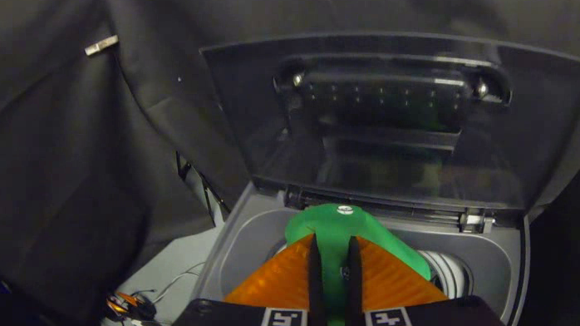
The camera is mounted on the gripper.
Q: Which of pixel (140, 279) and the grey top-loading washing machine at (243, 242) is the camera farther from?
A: pixel (140, 279)
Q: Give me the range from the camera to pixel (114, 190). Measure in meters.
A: ~0.838 meters
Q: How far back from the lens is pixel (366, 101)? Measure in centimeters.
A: ~23.1 centimeters
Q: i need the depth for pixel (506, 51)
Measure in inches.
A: ~5.7 inches
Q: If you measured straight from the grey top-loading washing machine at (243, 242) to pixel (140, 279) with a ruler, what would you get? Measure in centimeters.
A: ~91.2 centimeters
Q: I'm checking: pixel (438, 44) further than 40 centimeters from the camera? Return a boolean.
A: false
